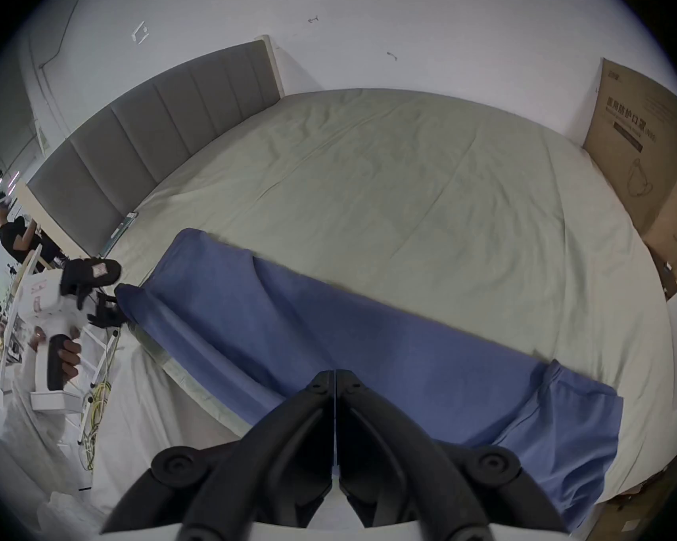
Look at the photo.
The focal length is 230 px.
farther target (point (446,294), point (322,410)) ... point (446,294)
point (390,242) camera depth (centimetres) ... 27.1
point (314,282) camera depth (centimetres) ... 24.8
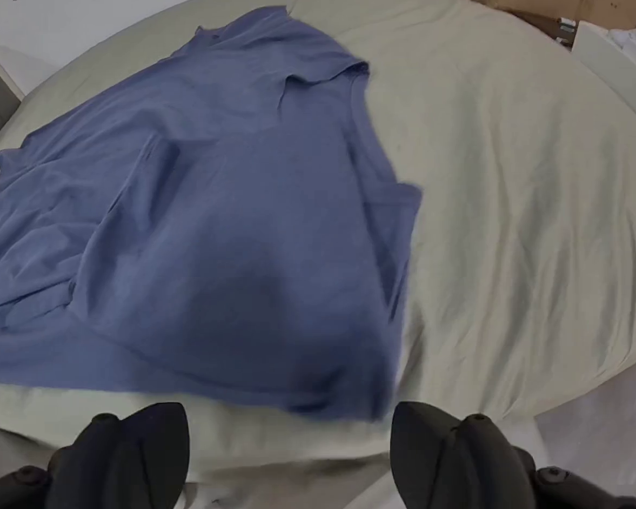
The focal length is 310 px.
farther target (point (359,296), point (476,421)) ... point (359,296)
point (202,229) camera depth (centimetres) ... 19.7
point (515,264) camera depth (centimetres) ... 16.8
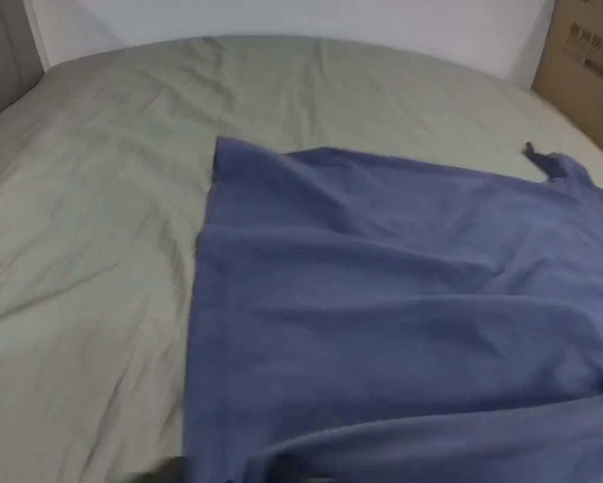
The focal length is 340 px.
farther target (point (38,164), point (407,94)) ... point (407,94)
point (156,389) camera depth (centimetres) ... 15.4
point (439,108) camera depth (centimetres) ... 52.0
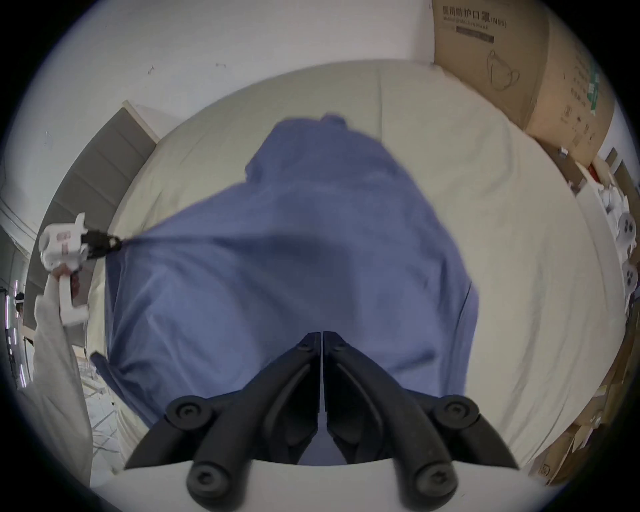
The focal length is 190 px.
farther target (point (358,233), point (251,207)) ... point (251,207)
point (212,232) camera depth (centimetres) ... 23.0
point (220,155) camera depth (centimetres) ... 32.0
